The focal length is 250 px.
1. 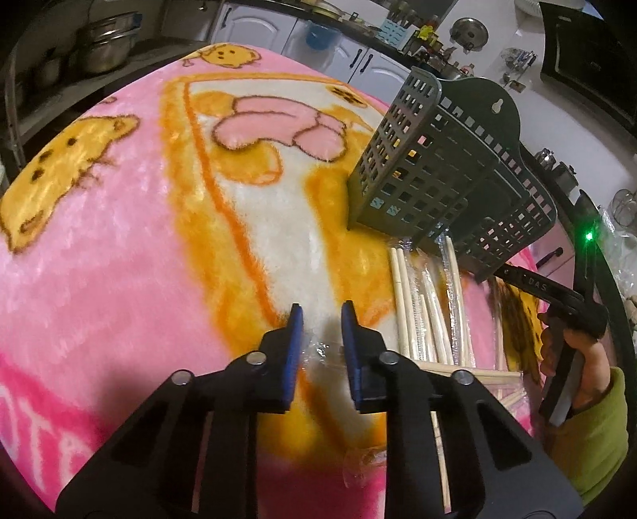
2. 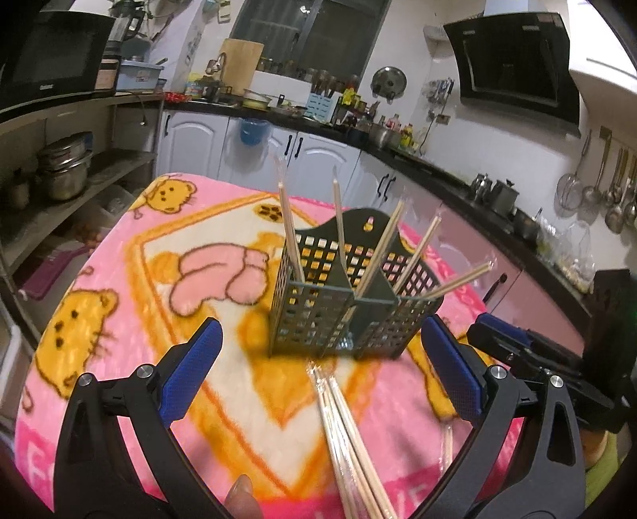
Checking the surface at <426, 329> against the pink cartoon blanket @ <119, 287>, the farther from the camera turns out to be the pink cartoon blanket @ <119, 287>.
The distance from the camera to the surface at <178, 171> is 1261 mm.
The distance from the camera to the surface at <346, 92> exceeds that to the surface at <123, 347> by 1398 mm.
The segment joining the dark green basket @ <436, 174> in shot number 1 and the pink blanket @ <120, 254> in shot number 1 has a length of 194 mm.
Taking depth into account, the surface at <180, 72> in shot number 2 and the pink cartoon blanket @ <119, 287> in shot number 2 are 1749 mm apart.
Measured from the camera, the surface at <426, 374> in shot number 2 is 285 mm away.
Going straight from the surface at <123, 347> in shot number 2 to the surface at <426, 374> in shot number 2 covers 373 mm.
